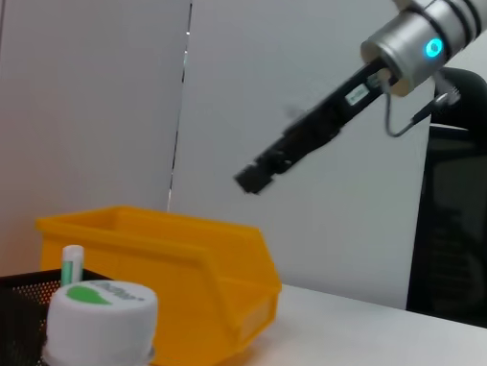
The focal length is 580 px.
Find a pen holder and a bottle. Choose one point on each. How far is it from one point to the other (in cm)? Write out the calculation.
Pen holder: pixel (22, 338), depth ≈ 37.2 cm
Bottle: pixel (101, 321), depth ≈ 16.7 cm
Difference across the image ≈ 13.6 cm
Depth difference = 37.2 − 16.7 = 20.5 cm
Total distance = √(difference across the image² + depth difference²) = √(13.6² + 20.5²) = 24.6 cm
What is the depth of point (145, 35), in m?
0.825
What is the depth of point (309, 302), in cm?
80.9
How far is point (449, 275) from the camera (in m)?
1.826
